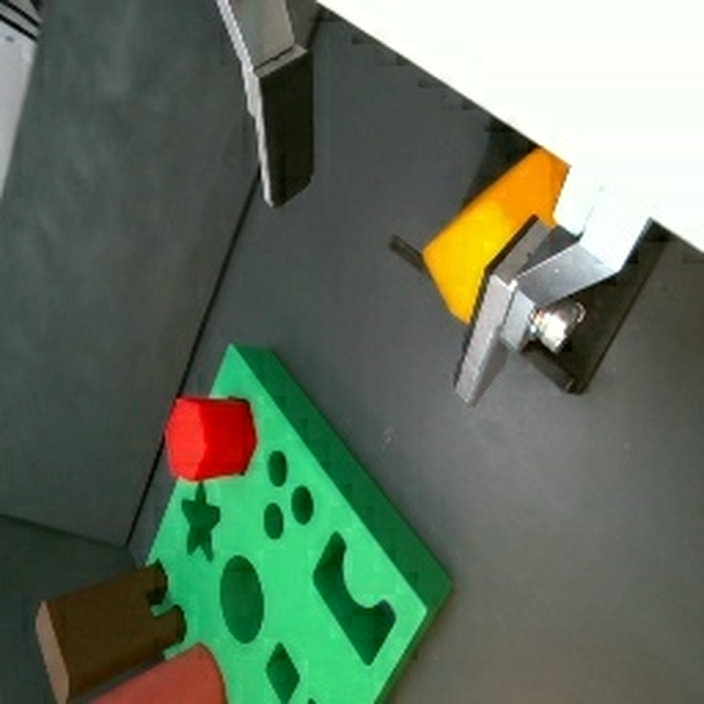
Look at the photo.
- the point at x=218, y=463 camera range: 333 mm
- depth to the point at x=122, y=309: 454 mm
- deeper of the point at x=468, y=309 and the point at x=532, y=389: the point at x=532, y=389
- the point at x=301, y=559 distance to camera: 325 mm
